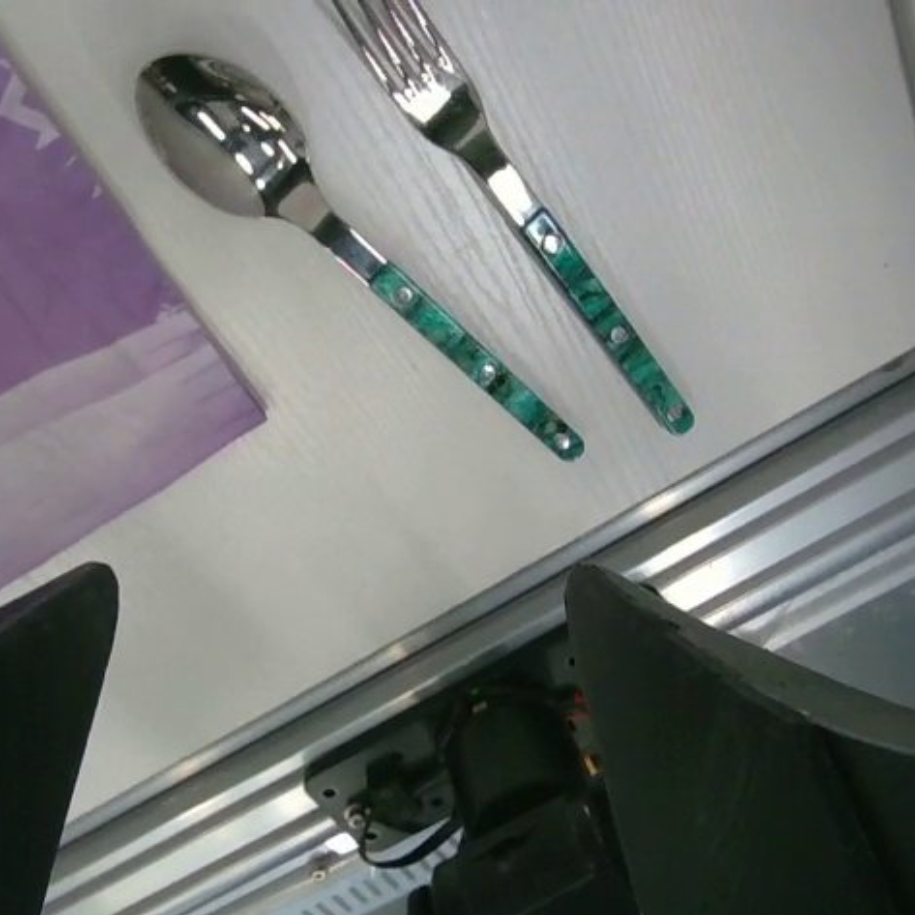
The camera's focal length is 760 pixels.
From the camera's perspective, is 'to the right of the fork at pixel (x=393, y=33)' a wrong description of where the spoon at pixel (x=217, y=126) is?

yes

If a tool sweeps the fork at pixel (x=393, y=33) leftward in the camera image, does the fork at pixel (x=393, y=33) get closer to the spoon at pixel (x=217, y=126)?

yes

